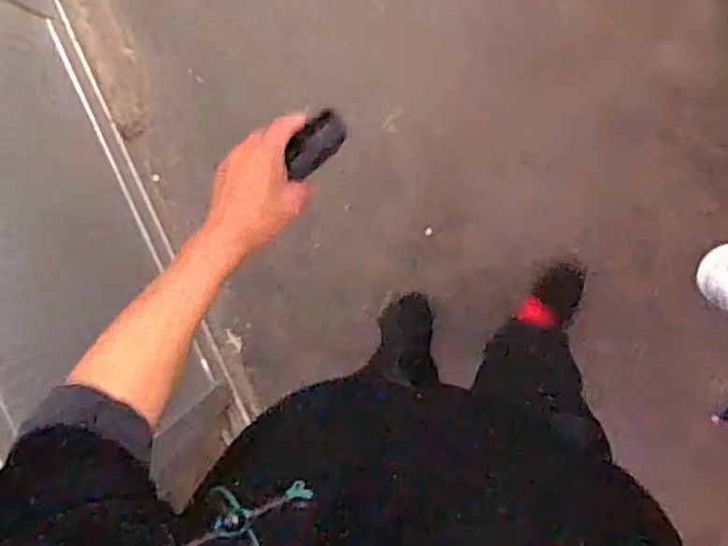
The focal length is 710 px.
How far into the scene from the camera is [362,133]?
4.540ft

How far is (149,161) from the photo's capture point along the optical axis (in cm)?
144.8

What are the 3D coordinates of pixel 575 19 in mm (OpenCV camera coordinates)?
(399, -478, 1337)

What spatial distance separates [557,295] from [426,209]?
306 mm

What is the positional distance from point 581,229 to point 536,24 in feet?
1.313

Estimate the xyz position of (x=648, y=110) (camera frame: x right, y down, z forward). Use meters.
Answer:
(0.528, -0.301, 1.315)

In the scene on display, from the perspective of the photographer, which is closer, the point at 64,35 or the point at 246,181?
the point at 246,181

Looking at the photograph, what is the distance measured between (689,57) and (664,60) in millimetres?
43

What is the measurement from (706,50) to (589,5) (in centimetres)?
22.7

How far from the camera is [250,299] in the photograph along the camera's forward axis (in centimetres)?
140.7

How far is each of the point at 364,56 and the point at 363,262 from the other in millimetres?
404

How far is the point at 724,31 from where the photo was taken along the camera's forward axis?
1269 millimetres

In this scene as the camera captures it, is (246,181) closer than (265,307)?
Yes

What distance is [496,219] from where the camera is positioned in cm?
138.6

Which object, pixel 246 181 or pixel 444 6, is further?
pixel 444 6

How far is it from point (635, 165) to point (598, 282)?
0.761ft

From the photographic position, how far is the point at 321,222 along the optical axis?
4.586 ft

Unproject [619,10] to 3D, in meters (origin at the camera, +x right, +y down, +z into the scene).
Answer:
(0.472, -0.484, 1.309)

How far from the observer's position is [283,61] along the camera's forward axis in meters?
1.410

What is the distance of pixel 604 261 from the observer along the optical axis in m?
1.355

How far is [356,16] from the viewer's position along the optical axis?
140.1 cm
